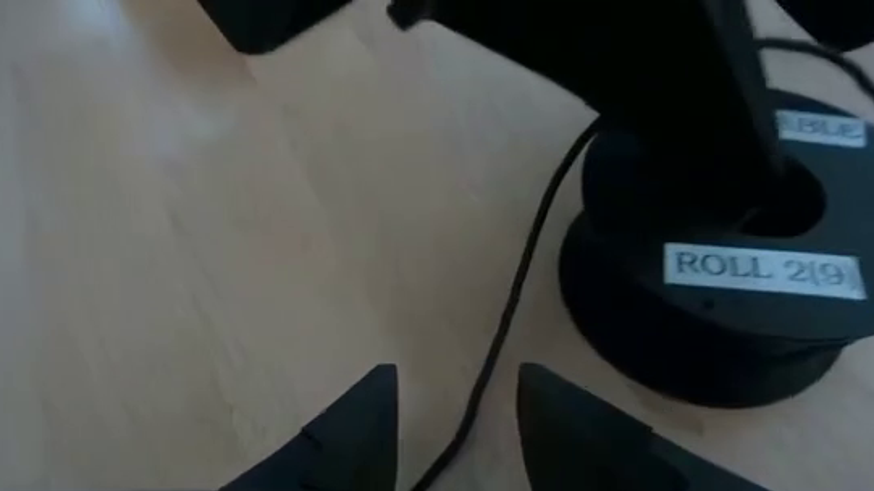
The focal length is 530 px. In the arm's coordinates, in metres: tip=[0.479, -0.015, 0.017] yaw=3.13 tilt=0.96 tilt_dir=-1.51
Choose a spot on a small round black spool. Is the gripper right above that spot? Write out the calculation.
Small round black spool: at (729, 348)
Spot straight below the gripper: (460, 407)
Offset right in the image ~ 0.053 m
Offset up in the image ~ 0.003 m
Image right, in the arm's axes = (cos(yaw), sin(yaw)) = (cos(3.13), sin(3.13)) = (-1.000, 0.012)
Image up, in the arm's axes = (-sin(yaw), cos(yaw)) = (-0.012, -1.000)
Move = offset right * image right + offset up * image up = 0.053 * (-1.000, 0.012) + 0.003 * (-0.012, -1.000) = (-0.053, -0.002) m
New position = tip + move = (0.479, -0.015) + (-0.053, -0.002) = (0.426, -0.017) m
Distance to move = sqrt((-0.053)**2 + (-0.002)**2) = 0.053 m
Lined up (within 0.02 m)? 0.053 >= 0.02, so no
